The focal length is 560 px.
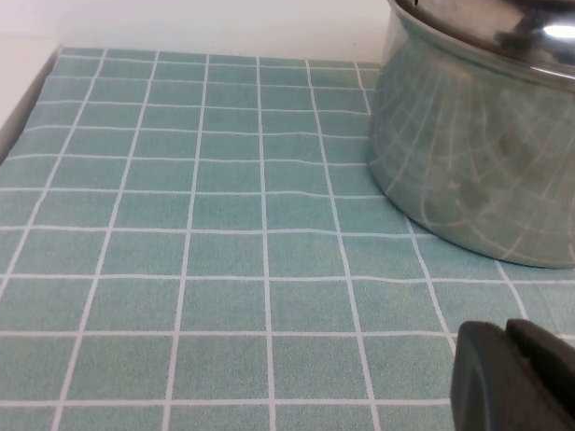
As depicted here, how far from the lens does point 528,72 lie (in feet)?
0.909

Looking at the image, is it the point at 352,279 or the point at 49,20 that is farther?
the point at 49,20

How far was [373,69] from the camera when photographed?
1.846 feet

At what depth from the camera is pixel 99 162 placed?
1.308ft

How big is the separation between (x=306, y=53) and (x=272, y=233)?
27.5 cm

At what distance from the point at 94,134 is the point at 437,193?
254 mm

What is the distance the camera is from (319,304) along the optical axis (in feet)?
1.028

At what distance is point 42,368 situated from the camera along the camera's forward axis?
0.266 metres

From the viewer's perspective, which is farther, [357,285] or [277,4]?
[277,4]

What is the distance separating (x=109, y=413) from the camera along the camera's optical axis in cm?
25.1

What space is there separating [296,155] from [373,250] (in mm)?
114

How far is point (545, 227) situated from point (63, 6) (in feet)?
1.466

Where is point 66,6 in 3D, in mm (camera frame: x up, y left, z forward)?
(192, 202, 519)

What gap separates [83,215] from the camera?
35.3 centimetres

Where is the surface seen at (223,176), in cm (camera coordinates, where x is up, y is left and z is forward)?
(2.8, 4.5, 40.0)

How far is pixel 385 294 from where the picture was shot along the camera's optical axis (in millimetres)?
325

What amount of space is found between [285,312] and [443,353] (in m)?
0.085

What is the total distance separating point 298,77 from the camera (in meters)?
0.535

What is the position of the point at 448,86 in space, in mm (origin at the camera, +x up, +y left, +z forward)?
(70, -87, 309)

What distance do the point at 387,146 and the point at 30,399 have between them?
25.3 cm
